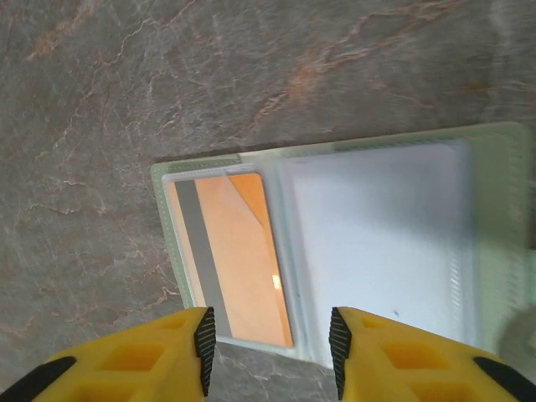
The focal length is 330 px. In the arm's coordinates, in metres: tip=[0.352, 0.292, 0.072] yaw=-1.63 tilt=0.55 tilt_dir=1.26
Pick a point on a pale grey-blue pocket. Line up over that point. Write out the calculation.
Pale grey-blue pocket: pixel (377, 251)
Where the gripper would land: (332, 253)
Offset right in the image ≈ 0.018 m
Offset up in the image ≈ 0.005 m
Image right, in the arm's axes = (cos(yaw), sin(yaw)) = (cos(-1.63), sin(-1.63)) = (-0.059, -0.998)
Image up, in the arm's axes = (-sin(yaw), cos(yaw)) = (0.998, -0.059)
Move = offset right · image right + offset up · image up = 0.018 · (-0.059, -0.998) + 0.005 · (0.998, -0.059) = (0.004, -0.018) m
New position = tip + move = (0.352, 0.292) + (0.004, -0.018) = (0.356, 0.274) m
Length of the move = √(0.004² + (-0.018)²) = 0.018 m
Lined up before moving (within 0.02 m)? 0.018 < 0.02, so yes
